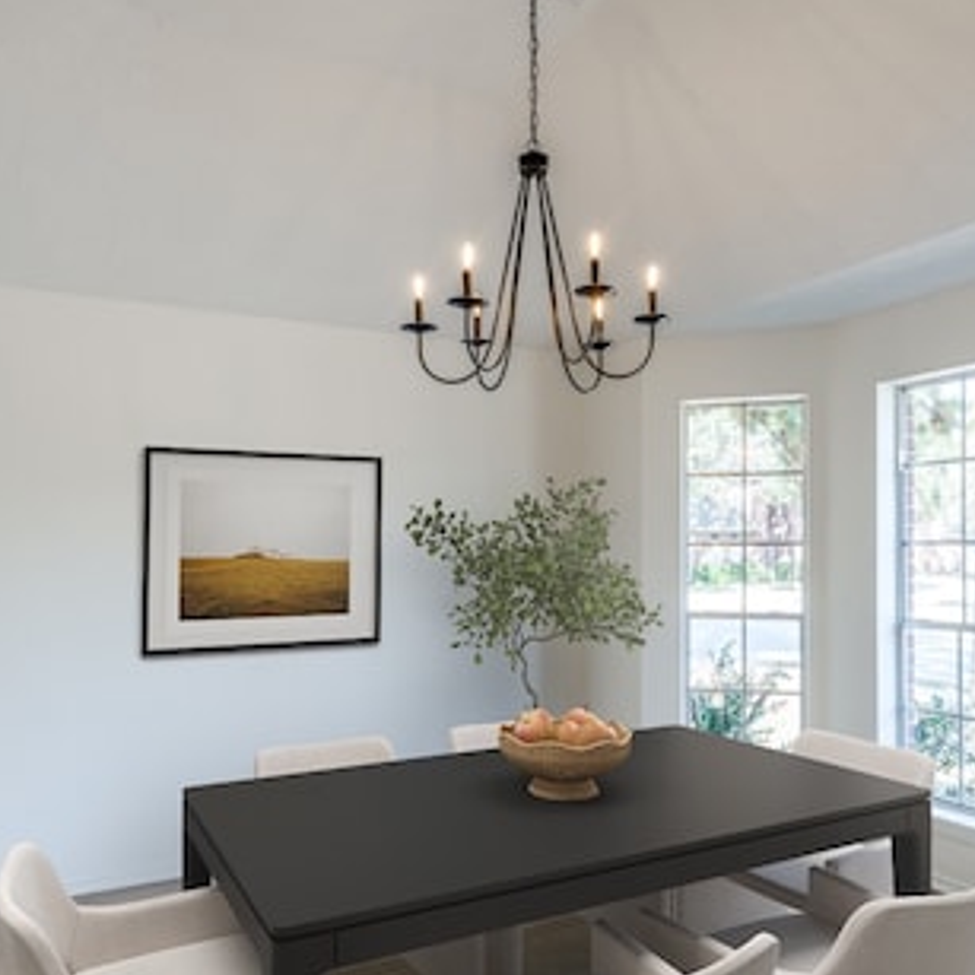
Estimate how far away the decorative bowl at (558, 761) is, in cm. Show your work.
Opposite edges: (499, 749), (631, 753)
Real size ≈ 33.3 cm
Size in pixels = √((631 - 499)² + (753 - 749)²) = 132 px
Focal length ≈ 930 px
Depth = focal length · real size / size in pixels = 930 · 33.3 / 132 = 234.6 cm
